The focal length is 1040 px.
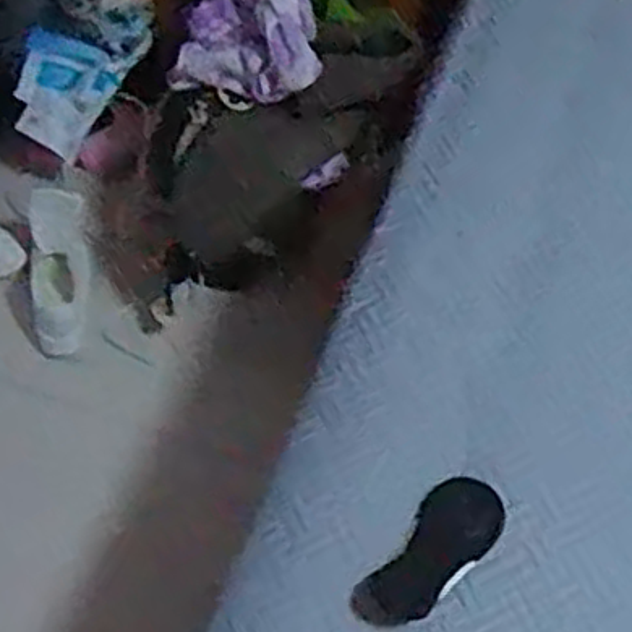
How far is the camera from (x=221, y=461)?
1763 millimetres

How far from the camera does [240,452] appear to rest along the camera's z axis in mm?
1767

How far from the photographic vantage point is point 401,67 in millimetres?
1744

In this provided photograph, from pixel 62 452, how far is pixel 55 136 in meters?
0.59

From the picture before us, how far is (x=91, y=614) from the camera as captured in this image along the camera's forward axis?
68.58 inches

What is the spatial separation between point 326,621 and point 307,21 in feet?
3.27

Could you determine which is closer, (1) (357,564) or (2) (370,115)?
(1) (357,564)

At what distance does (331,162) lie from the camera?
175.4 centimetres

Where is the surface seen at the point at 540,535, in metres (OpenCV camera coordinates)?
(0.232, 0.227, 1.070)

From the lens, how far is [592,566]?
107.2 centimetres

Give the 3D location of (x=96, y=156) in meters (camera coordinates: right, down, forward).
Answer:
(-0.413, -0.300, 1.954)

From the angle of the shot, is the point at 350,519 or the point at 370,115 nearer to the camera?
the point at 350,519

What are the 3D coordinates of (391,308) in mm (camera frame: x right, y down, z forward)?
(87, -8, 1194)

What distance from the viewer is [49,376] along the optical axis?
70.89 inches

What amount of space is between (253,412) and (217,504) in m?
0.17

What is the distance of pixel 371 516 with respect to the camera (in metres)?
1.06

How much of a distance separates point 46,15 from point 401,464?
1211 mm

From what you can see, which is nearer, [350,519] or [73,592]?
[350,519]

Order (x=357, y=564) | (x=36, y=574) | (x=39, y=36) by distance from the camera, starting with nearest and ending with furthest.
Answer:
(x=357, y=564) < (x=36, y=574) < (x=39, y=36)

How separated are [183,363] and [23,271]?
1.128 feet

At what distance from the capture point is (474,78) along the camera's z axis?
5.011ft

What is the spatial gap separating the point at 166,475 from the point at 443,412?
757mm

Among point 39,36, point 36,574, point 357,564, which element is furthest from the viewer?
point 39,36
